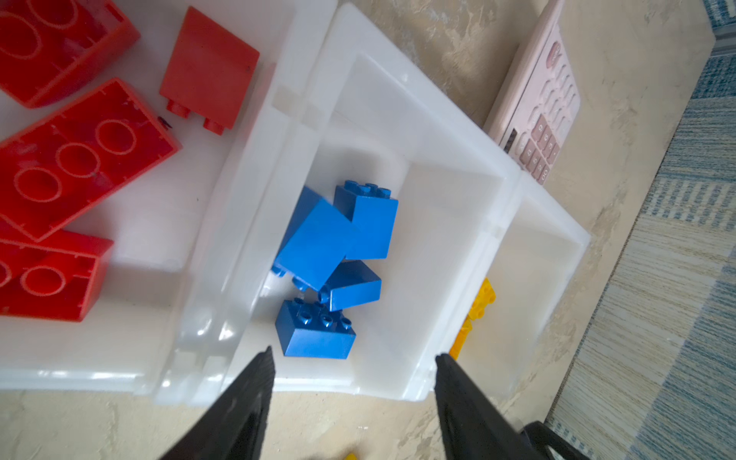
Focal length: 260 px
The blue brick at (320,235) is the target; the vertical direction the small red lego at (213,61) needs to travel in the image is down.
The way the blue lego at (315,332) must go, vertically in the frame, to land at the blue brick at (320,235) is up.
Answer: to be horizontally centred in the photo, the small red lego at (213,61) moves right.
